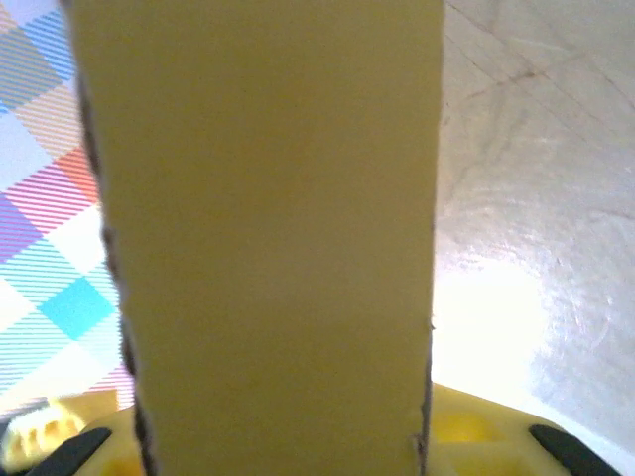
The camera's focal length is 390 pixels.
How much distance separates the camera from the point at (345, 396)? Somewhere near 5.8 centimetres.
Let me know the depth of the point at (473, 411). Around 6.9 centimetres.
Tell me the distance from the viewpoint to the point at (37, 303). Close to 64.5 centimetres.
please estimate depth for the point at (64, 428) Maybe 18.9 centimetres.
Of the point at (59, 181) and the point at (198, 265), which sits deeper in the scene? That would be the point at (59, 181).
